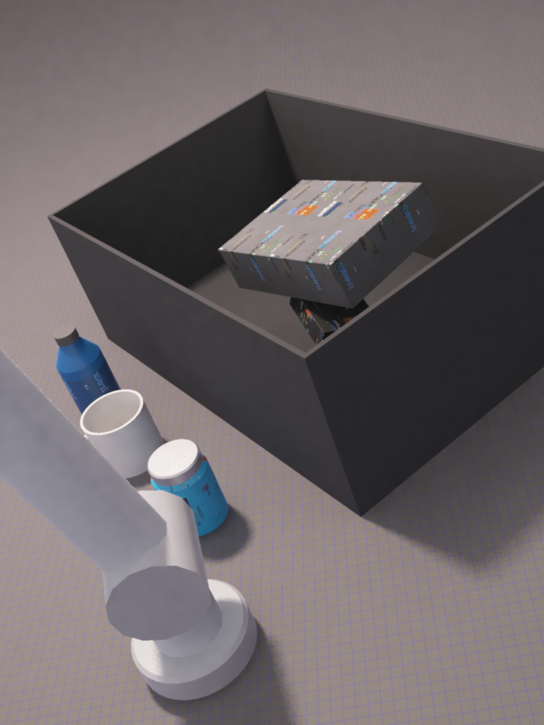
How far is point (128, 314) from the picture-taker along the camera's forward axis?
1.31m

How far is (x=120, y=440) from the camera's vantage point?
1163 mm

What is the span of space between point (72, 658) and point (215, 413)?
0.37 meters

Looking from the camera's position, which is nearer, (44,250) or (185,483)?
(185,483)

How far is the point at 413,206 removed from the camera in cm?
107.5

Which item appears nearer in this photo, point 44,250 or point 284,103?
point 284,103

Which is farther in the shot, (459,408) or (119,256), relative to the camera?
(119,256)

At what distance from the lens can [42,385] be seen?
142.8 centimetres

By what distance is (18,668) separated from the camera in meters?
1.01

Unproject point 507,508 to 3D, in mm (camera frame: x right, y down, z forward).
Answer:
(239, 148, 979)

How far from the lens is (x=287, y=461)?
111.9 centimetres

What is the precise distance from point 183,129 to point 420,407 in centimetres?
122.6

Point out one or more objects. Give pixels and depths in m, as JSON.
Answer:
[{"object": "bottle", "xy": [83, 367], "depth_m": 1.237}, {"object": "box", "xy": [331, 239], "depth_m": 1.066}]

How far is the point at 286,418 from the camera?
103.9 cm

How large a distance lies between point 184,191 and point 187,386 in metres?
0.34

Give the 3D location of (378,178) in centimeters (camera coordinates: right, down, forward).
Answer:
(15.1, -26.2, 137.0)

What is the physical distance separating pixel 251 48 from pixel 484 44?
64.9 centimetres

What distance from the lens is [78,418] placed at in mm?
1332
